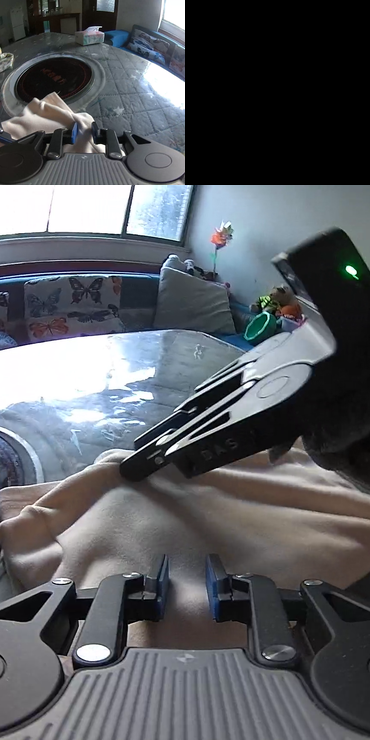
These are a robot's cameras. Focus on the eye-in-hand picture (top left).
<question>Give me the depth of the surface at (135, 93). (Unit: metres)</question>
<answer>0.251 metres</answer>
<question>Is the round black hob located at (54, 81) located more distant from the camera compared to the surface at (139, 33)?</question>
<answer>Nope</answer>
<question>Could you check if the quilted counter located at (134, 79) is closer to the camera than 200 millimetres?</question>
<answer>Nope</answer>
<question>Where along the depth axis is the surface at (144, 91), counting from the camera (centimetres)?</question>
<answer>25.9 centimetres</answer>
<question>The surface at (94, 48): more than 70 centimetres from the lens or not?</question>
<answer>Nope</answer>
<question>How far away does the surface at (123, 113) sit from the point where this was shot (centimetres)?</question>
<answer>20.6 centimetres</answer>
